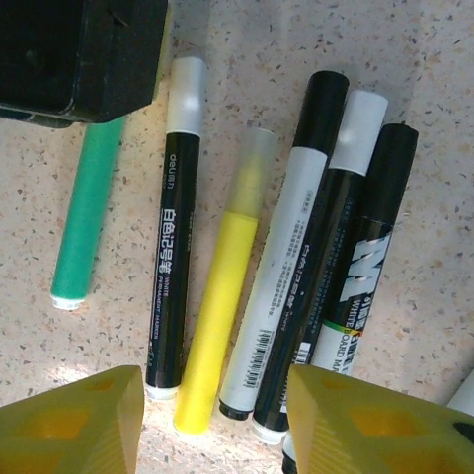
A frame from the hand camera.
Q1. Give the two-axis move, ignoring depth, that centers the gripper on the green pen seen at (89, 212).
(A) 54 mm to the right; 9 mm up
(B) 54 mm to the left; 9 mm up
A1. B

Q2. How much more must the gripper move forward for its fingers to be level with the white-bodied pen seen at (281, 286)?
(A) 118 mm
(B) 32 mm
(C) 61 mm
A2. C

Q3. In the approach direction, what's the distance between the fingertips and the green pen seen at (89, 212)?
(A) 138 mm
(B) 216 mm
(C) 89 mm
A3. C

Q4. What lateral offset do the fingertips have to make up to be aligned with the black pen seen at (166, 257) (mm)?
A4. 19 mm to the left

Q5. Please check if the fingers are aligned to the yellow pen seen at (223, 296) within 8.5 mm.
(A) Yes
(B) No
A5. B

